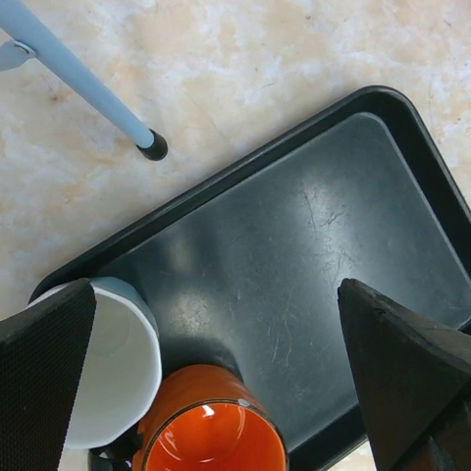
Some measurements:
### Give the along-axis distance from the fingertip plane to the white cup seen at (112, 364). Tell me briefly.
Around 3.9 centimeters forward.

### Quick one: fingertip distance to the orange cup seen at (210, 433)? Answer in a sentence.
It measures 22.4 centimeters.

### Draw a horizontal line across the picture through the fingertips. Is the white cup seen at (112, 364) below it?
Yes.

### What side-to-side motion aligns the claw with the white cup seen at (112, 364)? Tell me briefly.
Maybe 7.2 centimeters to the left.

